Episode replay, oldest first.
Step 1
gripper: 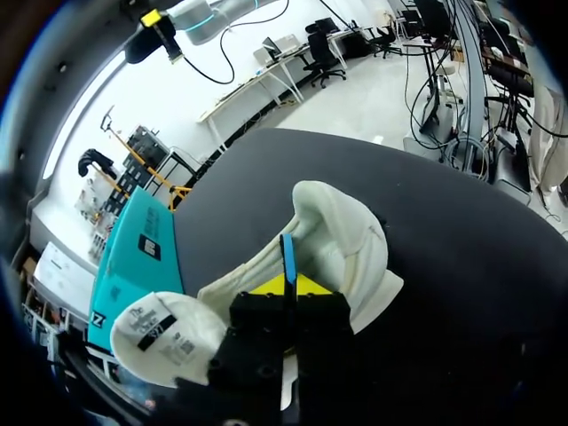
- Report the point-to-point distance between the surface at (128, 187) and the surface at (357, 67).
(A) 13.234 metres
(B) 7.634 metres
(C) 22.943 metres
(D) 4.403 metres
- D
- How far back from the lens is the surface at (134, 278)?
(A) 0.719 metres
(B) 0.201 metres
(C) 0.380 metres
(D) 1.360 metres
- B
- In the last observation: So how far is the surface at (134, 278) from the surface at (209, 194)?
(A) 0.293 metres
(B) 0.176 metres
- A
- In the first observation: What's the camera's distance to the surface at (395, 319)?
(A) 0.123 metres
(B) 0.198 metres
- A
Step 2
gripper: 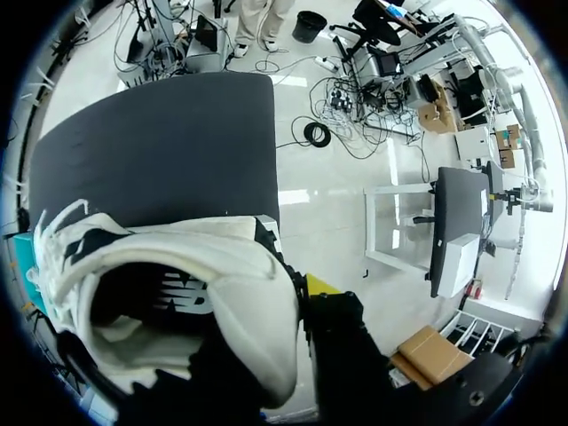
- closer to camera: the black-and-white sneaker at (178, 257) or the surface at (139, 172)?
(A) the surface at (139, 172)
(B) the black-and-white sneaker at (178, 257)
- B
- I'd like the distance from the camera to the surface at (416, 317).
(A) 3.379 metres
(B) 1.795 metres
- B
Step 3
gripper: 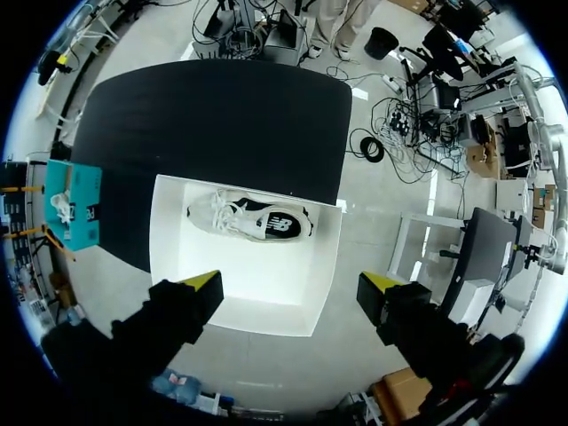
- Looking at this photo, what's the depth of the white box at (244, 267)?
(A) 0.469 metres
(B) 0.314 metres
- A
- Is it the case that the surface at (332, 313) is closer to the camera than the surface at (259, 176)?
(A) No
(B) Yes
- A
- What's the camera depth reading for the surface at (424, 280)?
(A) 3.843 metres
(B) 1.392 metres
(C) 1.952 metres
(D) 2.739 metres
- B
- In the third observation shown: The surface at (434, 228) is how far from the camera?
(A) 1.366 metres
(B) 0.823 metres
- A
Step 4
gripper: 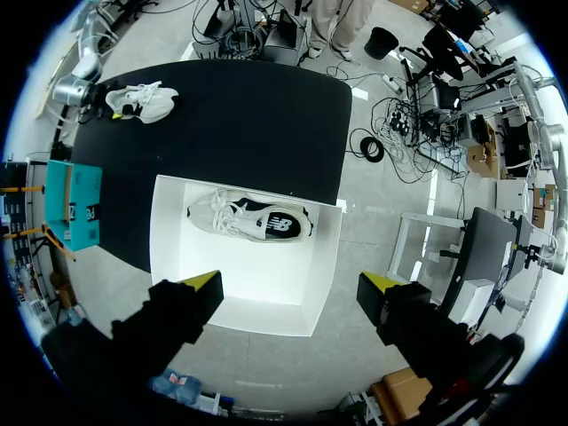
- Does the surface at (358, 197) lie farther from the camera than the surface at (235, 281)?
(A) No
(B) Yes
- B
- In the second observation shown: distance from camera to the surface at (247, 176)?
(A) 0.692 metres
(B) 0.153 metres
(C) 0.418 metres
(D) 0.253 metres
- C
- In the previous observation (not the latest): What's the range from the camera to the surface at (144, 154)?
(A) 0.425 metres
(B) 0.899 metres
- A
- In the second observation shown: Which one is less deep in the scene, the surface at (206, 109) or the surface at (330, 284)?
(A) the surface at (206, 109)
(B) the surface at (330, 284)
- A
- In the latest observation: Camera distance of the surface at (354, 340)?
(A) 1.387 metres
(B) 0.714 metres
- A
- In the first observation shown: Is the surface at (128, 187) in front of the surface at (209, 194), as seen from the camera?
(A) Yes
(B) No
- B
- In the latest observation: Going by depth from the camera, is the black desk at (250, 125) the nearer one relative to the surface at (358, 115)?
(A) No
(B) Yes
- B
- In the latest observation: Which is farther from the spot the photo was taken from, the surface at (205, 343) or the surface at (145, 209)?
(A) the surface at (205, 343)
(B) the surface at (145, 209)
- A
